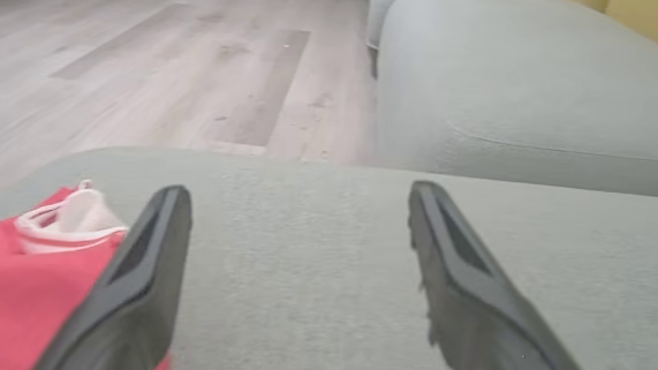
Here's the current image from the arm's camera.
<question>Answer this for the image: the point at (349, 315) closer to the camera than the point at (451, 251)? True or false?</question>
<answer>False</answer>
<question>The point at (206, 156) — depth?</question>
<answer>514 mm</answer>
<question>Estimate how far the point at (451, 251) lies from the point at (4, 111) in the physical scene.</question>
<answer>1593 mm</answer>
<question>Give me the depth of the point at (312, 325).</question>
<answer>308 mm</answer>
